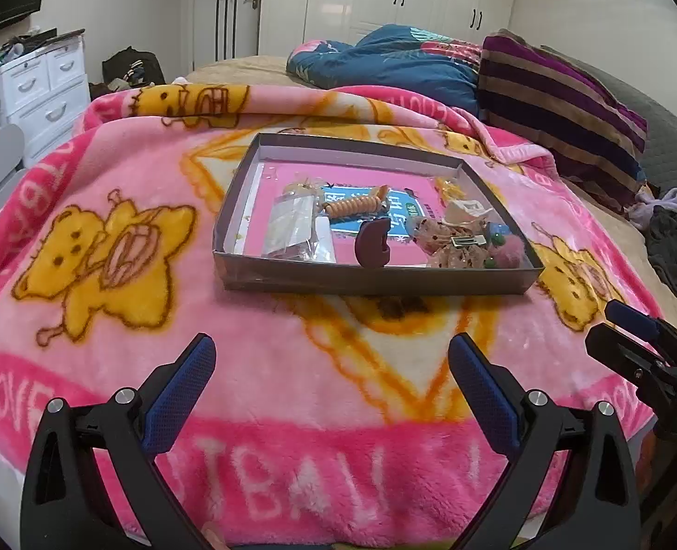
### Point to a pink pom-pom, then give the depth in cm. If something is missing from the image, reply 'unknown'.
(512,251), 23.1 cm

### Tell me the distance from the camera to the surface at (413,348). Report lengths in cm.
Seen from the camera, the surface at (413,348) lies at a depth of 20.4 cm.

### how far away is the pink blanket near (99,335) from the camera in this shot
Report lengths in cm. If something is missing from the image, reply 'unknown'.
The distance between the camera and the pink blanket near (99,335) comes out to 15.7 cm.

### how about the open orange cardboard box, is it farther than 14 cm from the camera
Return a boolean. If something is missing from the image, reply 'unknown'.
unknown

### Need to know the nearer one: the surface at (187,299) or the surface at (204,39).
Between the surface at (187,299) and the surface at (204,39), the one more in the foreground is the surface at (187,299).

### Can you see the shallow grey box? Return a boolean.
True

